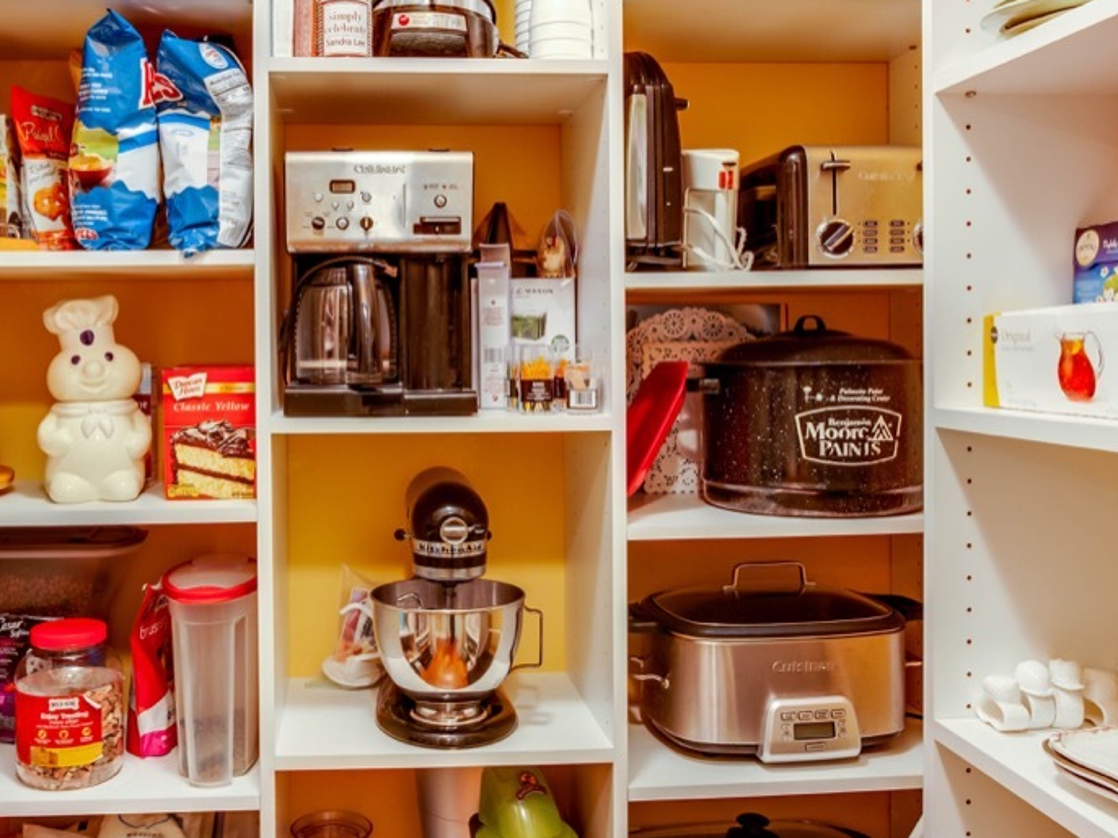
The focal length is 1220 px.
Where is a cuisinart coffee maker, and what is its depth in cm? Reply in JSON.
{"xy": [377, 286], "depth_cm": 161.2}
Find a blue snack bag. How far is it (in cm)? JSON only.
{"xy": [113, 142], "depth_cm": 160.3}
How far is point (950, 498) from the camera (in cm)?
117.5
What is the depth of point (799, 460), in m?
1.644
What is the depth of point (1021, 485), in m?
1.174
